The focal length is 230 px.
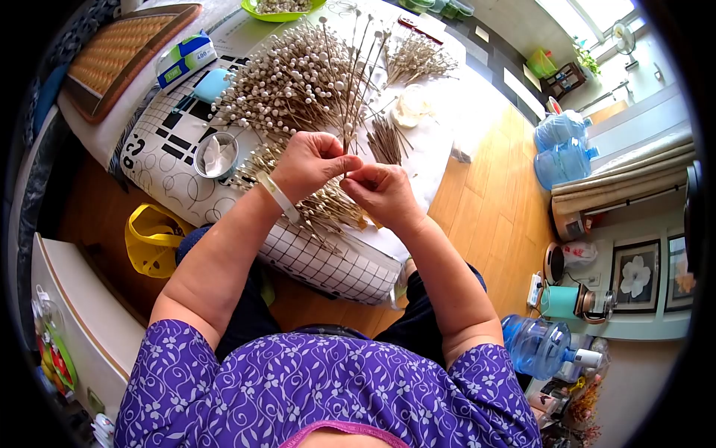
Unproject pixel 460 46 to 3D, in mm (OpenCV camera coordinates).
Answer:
(382, -625, 575)

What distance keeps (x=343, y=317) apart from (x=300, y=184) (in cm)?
63.5

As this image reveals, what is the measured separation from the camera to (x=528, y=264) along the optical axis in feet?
3.248

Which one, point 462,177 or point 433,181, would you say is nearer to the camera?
point 433,181

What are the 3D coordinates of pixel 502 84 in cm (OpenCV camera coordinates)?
(111.7, -102.4, 121.5)

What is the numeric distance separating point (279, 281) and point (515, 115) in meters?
1.686

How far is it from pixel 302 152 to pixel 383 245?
0.219 meters

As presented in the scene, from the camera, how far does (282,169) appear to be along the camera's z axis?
9.57 inches

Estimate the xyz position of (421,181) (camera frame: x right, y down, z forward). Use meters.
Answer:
(0.133, -0.077, 0.432)

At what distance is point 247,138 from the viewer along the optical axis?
357 mm

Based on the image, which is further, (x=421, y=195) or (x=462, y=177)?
(x=462, y=177)

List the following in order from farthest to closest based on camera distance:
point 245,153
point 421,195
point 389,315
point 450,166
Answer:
point 450,166
point 389,315
point 421,195
point 245,153

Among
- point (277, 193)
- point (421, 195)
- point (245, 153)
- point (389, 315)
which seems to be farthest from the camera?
point (389, 315)

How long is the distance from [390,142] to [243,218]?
1.018ft

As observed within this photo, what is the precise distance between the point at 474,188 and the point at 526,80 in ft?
5.543

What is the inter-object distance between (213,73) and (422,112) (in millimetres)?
440

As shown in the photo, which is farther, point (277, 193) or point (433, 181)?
point (433, 181)

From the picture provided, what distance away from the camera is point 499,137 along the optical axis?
3.497ft

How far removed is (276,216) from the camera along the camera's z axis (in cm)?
26.6

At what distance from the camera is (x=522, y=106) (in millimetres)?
1266

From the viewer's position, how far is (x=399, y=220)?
0.907 feet

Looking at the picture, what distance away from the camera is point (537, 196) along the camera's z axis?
1.097 metres

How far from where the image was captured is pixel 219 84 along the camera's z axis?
337mm
